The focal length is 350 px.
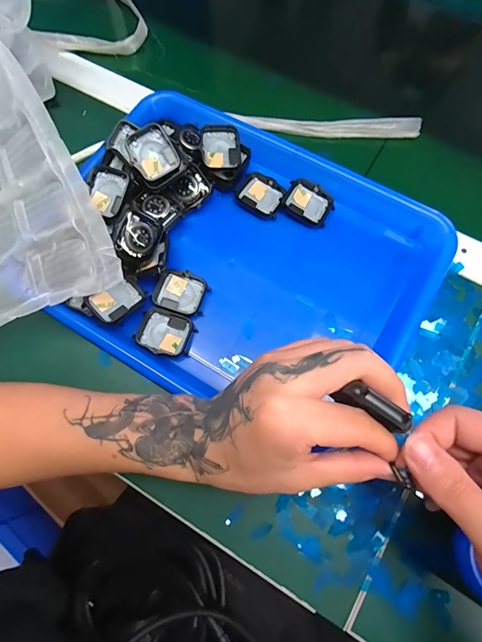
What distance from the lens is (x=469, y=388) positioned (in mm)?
294

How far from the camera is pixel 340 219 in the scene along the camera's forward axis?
33.4 cm

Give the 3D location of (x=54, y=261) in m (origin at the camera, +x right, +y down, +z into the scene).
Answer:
(-0.155, -0.049, 0.290)

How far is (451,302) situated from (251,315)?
0.18 metres

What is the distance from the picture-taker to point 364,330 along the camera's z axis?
1.012ft

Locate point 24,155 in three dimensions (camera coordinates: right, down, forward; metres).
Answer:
(-0.177, -0.136, 0.287)

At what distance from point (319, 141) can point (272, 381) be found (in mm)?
299

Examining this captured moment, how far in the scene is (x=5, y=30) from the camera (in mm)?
314

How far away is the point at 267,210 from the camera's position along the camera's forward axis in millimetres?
336

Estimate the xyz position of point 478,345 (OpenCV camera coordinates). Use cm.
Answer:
(20.6, 2.2, 30.4)

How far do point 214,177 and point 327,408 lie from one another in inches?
9.87

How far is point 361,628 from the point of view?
0.25m

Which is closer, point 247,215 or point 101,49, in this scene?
point 247,215

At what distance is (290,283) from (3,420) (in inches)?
9.87

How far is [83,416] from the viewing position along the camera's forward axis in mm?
232

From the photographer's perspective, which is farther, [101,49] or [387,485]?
[101,49]

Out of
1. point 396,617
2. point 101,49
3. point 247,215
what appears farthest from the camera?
point 101,49

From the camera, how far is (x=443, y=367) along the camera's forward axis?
11.75 inches

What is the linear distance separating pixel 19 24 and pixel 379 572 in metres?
0.56

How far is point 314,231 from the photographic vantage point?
0.33 metres

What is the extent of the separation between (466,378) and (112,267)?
12.20 inches

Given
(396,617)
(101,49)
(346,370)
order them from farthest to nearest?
(101,49) → (396,617) → (346,370)

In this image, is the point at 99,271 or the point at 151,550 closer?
the point at 99,271
